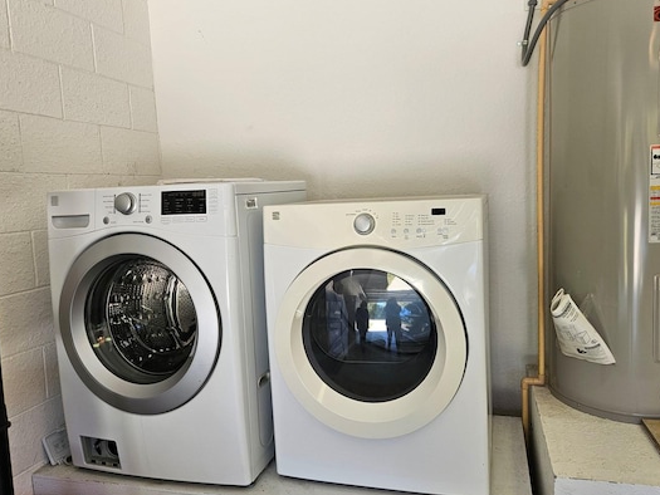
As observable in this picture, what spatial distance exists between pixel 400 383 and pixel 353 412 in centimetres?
16

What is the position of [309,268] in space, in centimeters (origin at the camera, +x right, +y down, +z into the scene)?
(-6, 6, 147)

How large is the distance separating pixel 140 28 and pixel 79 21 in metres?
0.35

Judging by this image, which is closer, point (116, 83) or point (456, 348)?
point (456, 348)

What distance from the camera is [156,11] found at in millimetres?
2291

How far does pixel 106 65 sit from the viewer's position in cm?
207

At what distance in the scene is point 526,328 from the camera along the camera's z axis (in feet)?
6.44

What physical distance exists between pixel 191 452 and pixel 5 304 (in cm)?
73

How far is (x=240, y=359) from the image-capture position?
59.5 inches

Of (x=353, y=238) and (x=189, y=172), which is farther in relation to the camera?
(x=189, y=172)

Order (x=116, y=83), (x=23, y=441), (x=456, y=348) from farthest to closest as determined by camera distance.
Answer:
(x=116, y=83) > (x=23, y=441) > (x=456, y=348)

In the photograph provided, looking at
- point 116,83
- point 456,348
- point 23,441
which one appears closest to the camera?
point 456,348

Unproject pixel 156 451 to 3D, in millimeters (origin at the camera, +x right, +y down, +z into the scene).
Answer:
(-522, 616, 1611)

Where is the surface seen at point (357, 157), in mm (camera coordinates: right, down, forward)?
(114, -367, 2102)

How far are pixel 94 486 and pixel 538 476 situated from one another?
4.44ft

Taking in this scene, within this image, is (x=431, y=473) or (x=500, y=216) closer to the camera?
(x=431, y=473)

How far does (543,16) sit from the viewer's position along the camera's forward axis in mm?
1615

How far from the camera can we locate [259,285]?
63.3 inches

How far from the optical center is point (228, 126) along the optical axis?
226cm

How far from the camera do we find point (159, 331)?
5.64 feet

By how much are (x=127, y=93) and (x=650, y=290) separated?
2.04 m

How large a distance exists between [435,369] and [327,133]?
1.11 m

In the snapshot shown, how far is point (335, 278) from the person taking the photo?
1513mm
